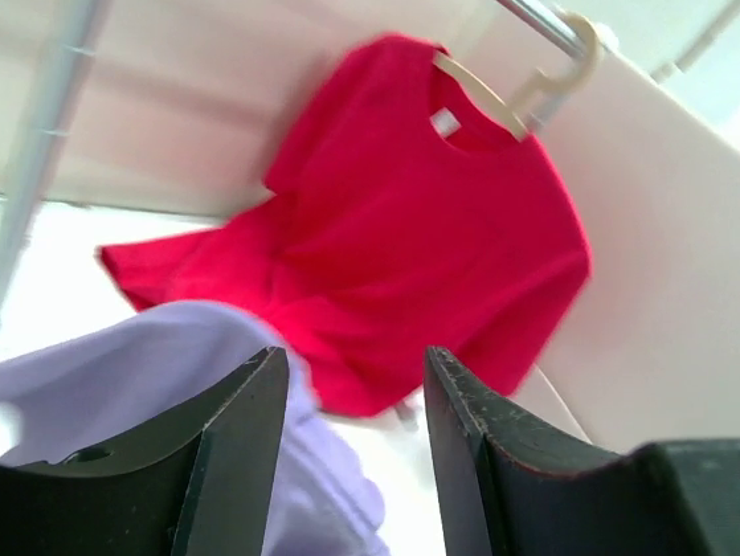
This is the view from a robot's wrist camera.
If I'm looking through this camera, how far away is the point at x=189, y=534? A rough figure will do.
3 inches.
How far do you reckon the point at x=518, y=544 is from the point at x=609, y=64? A rough figure will do.
31 inches.
Please tell me whether the point at x=663, y=208 or the point at x=242, y=244 is farther from the camera.
The point at x=242, y=244.
